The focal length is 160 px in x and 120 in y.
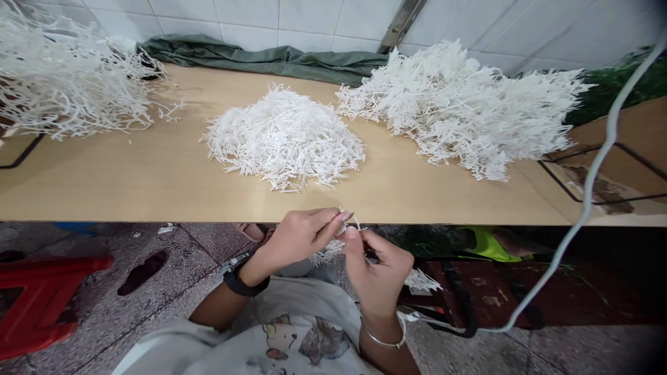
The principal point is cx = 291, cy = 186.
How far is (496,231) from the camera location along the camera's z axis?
102.5 cm

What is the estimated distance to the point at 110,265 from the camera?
2.754 feet

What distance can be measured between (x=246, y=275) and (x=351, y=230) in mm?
153

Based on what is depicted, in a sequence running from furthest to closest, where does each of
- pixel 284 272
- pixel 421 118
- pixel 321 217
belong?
pixel 421 118 > pixel 284 272 > pixel 321 217

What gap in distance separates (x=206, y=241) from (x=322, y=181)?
0.94 m

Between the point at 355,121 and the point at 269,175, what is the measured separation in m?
0.31

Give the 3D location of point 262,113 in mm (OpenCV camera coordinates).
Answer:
(-48, -160, 269)

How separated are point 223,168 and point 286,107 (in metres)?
0.17

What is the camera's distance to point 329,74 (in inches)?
19.02

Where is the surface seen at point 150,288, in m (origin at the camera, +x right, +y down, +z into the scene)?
(-0.686, 0.643, 0.793)

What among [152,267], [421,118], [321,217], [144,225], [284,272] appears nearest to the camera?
[321,217]

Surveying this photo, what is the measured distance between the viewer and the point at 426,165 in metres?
0.36

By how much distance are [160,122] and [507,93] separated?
27.80 inches

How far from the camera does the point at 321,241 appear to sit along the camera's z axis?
0.18 m

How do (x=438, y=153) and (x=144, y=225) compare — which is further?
(x=144, y=225)

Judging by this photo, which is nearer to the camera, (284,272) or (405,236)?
(284,272)

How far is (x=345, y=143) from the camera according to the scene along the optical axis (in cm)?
32.5

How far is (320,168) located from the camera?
0.946 ft

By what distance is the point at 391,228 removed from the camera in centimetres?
109.0

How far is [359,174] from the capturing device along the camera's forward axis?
32.2cm

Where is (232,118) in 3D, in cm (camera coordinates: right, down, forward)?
(-11.3, -17.5, 31.2)

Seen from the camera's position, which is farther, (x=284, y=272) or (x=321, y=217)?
(x=284, y=272)

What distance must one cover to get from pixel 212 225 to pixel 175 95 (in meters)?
0.87
